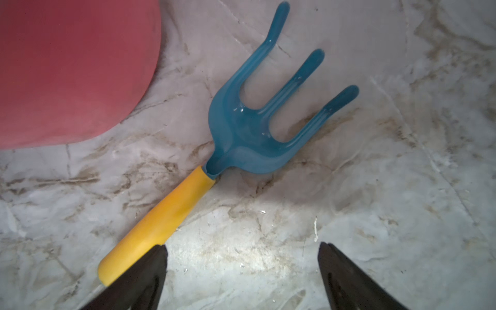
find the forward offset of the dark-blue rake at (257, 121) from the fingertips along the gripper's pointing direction The dark-blue rake at (257, 121) is 65 mm ahead.
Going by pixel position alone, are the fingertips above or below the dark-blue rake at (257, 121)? The fingertips appear below the dark-blue rake at (257, 121) in the picture.
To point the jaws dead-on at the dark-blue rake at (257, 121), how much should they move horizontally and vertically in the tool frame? Move the gripper 9 mm right and 50 mm up.
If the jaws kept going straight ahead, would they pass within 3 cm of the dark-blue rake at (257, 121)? Nope.
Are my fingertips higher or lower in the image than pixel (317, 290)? The fingertips are higher in the image.
